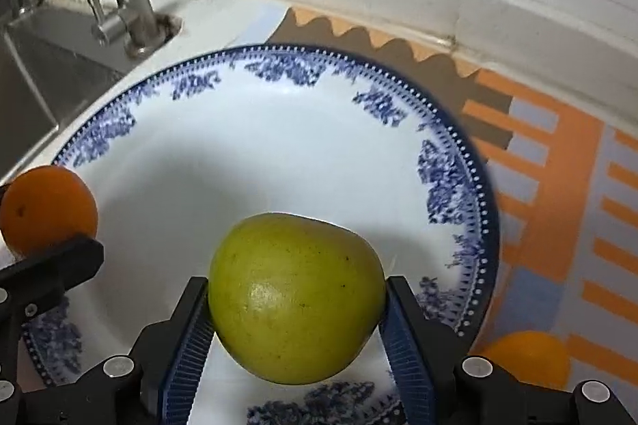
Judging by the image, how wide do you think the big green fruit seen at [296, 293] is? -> 43 mm
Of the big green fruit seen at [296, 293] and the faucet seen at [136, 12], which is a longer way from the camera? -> The faucet
